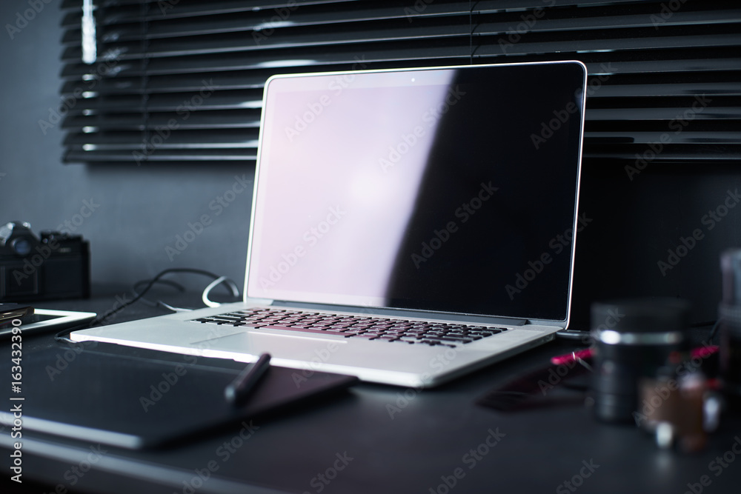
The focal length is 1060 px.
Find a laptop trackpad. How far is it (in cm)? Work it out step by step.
Pixel: (272, 345)
Endpoints: (198, 345), (346, 344)
Apparent size = √((346 − 198)² + (345 − 344)²) = 148 px
Real size ≈ 11.8 cm
Distance from the camera = focal length × real size / apparent size = 1060 × 11.8 / 148 = 84.5 cm
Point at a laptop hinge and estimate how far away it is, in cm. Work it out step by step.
Pixel: (403, 313)
Endpoints: (272, 304), (525, 322)
Apparent size = √((525 − 272)² + (322 − 304)²) = 254 px
Real size ≈ 23.5 cm
Distance from the camera = focal length × real size / apparent size = 1060 × 23.5 / 254 = 98.1 cm
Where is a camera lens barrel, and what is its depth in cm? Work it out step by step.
Pixel: (631, 349)
Endpoints: (597, 417), (658, 298)
Apparent size = √((658 − 597)² + (417 − 298)²) = 134 px
Real size ≈ 8.6 cm
Distance from the camera = focal length × real size / apparent size = 1060 × 8.6 / 134 = 68.0 cm
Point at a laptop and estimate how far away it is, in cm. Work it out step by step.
Pixel: (401, 224)
Endpoints: (75, 339), (582, 124)
Apparent size = √((582 − 75)² + (339 − 124)²) = 551 px
Real size ≈ 50.4 cm
Distance from the camera = focal length × real size / apparent size = 1060 × 50.4 / 551 = 97.0 cm
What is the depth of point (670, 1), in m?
0.991
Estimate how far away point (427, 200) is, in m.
0.987
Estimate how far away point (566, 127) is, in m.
0.934
